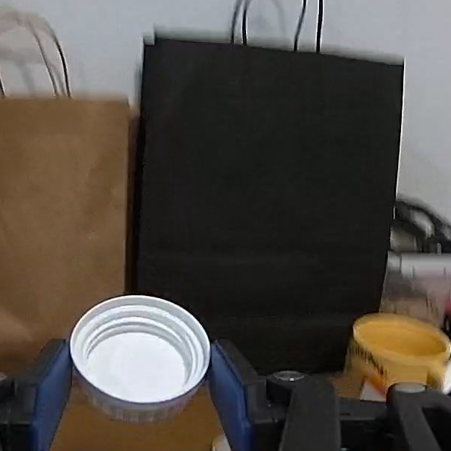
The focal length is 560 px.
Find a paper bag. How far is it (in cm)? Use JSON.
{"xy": [31, 174], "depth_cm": 54.2}
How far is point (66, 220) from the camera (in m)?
0.54
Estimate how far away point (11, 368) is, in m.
0.53
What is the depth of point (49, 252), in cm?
54.5
